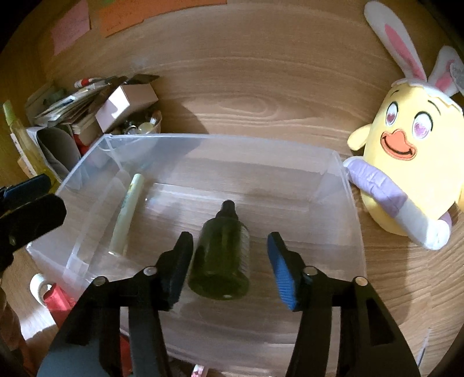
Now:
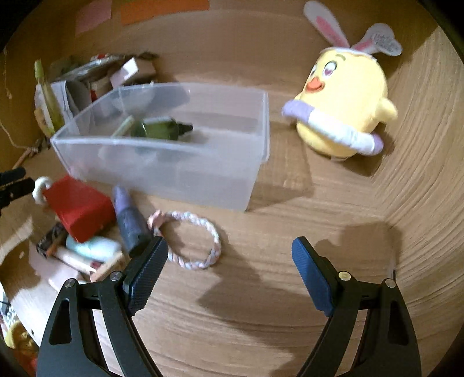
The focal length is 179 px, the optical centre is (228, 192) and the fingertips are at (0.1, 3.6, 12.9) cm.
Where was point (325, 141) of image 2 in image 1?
[400, 229]
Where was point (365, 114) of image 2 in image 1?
[449, 201]
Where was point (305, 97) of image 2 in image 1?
[383, 159]
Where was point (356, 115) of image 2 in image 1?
[441, 202]
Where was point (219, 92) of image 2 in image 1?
[260, 145]
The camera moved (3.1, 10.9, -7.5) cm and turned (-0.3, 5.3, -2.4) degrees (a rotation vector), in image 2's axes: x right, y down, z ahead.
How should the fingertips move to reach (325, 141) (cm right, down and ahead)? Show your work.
Same point in image 1: (400, 229)
Lens distortion: too large to triangulate
Depth by eye ≈ 20.2 cm
Right of the camera ≈ 12.5 cm
Down from the camera ≈ -6.7 cm
From the fingertips = (right, down, depth) - fingertips = (12.5, -6.7, 20.2) - (0.1, 3.6, 12.9) = (12.4, -10.3, 7.3) cm
Would closing now pinch that exact spot? no
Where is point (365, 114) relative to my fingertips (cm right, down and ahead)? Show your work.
Same point in image 1: (449, 201)
Lens distortion: too large to triangulate
Depth by eye ≈ 15.5 cm
Right of the camera ≈ 16.6 cm
Down from the camera ≈ -9.5 cm
From the fingertips = (right, down, depth) - fingertips = (16.6, -9.5, 15.5) - (0.1, 3.6, 12.9) = (16.5, -13.1, 2.6) cm
Would closing now pinch that exact spot? no
